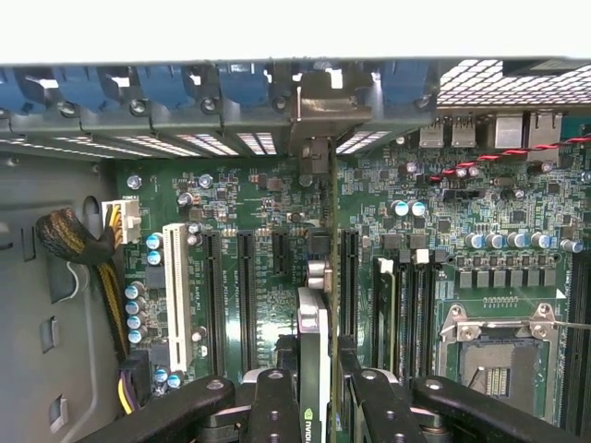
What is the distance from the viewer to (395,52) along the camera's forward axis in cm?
6.3

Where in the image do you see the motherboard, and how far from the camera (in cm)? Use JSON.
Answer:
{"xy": [269, 185], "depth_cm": 21.5}

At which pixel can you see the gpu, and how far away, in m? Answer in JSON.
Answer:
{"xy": [315, 350], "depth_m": 0.134}

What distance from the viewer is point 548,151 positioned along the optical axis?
0.187m

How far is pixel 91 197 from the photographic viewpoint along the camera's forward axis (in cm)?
20.0

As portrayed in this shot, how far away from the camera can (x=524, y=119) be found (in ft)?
0.616

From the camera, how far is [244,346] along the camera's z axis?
22.4 cm

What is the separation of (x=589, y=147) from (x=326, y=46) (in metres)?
0.232

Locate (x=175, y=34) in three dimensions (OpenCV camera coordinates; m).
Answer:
(-0.020, -0.033, 0.062)

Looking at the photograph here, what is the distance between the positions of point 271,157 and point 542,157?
5.73 inches

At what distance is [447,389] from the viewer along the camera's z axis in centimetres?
9.9

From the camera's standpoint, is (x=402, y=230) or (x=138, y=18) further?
(x=402, y=230)

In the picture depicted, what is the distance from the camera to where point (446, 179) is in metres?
0.216

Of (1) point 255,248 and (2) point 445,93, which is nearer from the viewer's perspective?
(2) point 445,93

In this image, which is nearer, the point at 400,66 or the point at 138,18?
the point at 138,18

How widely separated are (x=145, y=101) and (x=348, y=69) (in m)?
0.059

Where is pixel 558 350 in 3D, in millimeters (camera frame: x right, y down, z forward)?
(169, 80, 230)

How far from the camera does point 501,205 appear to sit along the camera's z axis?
0.219 metres

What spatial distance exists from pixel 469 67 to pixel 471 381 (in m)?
0.191
